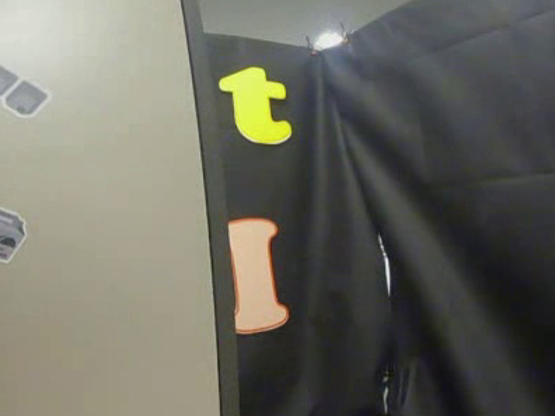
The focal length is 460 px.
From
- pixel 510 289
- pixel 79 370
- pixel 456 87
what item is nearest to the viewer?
pixel 79 370

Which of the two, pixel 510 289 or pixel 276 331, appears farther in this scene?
pixel 276 331

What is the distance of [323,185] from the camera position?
4.072ft

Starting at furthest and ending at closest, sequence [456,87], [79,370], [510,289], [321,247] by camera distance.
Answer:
[321,247] → [456,87] → [510,289] → [79,370]

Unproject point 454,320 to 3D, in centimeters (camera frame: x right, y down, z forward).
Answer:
(39.9, 24.7, 89.9)

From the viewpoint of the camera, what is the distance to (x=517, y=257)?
0.793 metres

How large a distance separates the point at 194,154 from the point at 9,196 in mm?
145

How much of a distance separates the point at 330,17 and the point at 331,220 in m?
0.782

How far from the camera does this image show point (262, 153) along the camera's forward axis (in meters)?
1.175

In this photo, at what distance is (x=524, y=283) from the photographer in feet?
2.532

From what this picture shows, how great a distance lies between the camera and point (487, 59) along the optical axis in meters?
0.859

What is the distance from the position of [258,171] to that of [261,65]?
40.0 cm

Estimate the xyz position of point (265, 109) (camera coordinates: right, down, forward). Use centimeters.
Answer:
(-2.1, -30.9, 122.3)

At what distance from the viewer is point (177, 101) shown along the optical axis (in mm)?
348

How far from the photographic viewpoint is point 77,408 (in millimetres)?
270

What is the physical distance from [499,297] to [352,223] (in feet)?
1.513

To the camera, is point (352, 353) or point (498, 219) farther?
point (352, 353)

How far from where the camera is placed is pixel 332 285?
1.161 meters

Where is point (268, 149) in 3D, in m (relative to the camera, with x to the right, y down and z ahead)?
(-0.019, -0.178, 1.191)

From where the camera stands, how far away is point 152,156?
1.081ft

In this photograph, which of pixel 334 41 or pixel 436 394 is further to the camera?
pixel 334 41

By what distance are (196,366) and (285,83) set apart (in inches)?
44.68

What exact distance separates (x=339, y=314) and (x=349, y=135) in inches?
21.97
